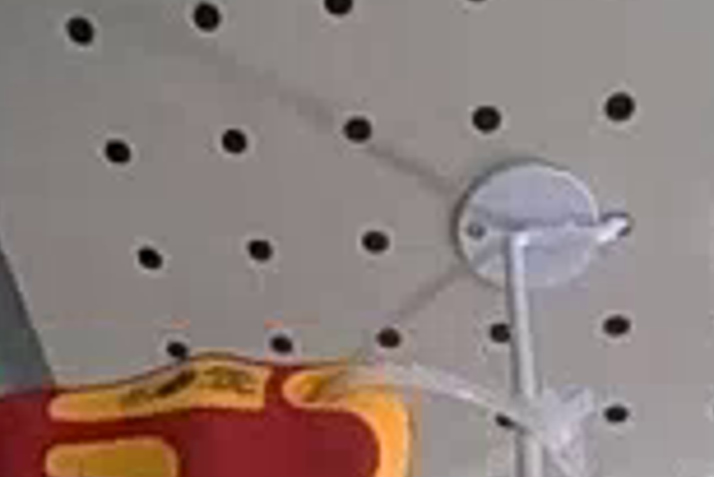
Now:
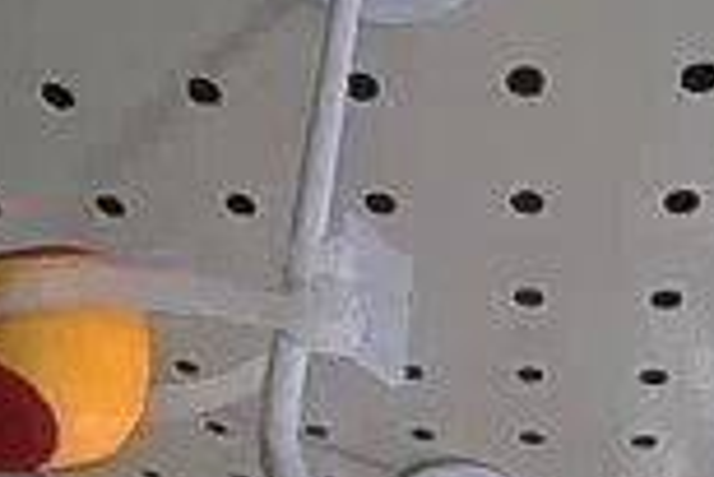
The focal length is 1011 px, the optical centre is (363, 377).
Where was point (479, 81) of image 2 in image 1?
[584, 328]
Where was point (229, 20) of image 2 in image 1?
[414, 290]
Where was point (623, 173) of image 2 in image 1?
[686, 390]
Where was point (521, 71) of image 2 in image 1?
[613, 319]
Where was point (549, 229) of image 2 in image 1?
[632, 436]
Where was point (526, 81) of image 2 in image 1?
[616, 325]
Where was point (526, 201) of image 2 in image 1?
[616, 413]
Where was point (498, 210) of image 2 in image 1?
[596, 420]
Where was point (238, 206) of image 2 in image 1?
hidden
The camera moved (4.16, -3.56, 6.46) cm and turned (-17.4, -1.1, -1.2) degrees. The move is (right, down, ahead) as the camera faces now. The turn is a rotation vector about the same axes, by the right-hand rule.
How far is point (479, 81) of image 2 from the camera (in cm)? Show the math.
In image 1: (584, 328)
Lens distortion: small
With the camera's turn undone = (584, 328) rotated by (17.4, 1.1, 1.2) degrees = (624, 10)
Disparity in x = 624 - 479 = 145 px
Pixels from centre = 624 - 363 = 261 px
Depth = (focal length * move right - pixels from centre * move ahead) / disparity = (1011 * 4.16 - 261 * 6.46) / 145 = (4205.76 - 1686.06) / 145 = 2519.7 / 145 = 17.4 cm
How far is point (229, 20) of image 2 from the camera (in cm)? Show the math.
In image 1: (414, 290)
Lens distortion: small
With the camera's turn undone = (414, 290) rotated by (17.4, 1.1, 1.2) degrees = (444, -37)
Disparity in x = 444 - 229 = 215 px
Pixels from centre = 444 - 363 = 81 px
Depth = (focal length * move right - pixels from centre * move ahead) / disparity = (1011 * 4.16 - 81 * 6.46) / 215 = (4205.76 - 523.26) / 215 = 3682.5 / 215 = 17.1 cm
